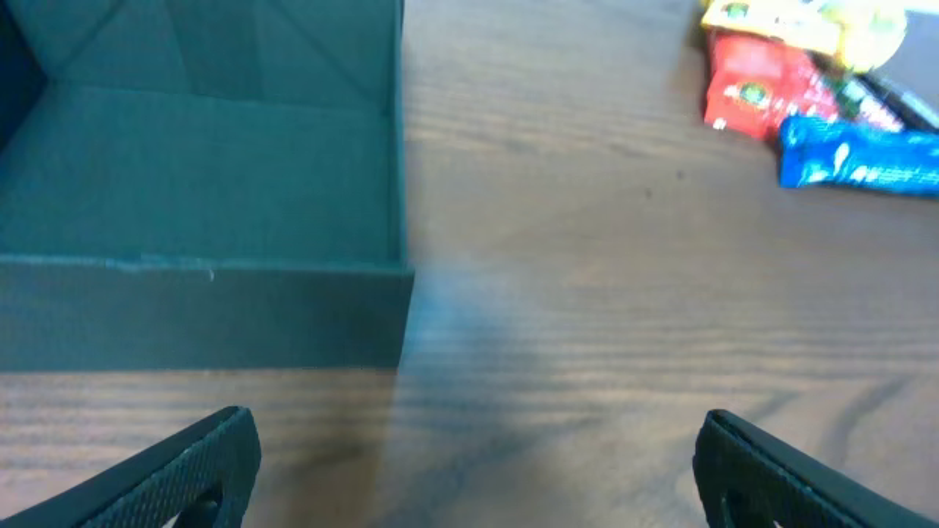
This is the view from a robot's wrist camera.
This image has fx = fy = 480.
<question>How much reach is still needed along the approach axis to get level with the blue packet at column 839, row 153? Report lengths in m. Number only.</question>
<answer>0.277</answer>
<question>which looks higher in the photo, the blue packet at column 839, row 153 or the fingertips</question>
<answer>the blue packet at column 839, row 153</answer>
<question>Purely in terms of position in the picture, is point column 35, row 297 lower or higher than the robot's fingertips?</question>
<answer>higher</answer>
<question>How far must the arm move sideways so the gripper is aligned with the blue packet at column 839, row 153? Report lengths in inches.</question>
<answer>10.6 right</answer>
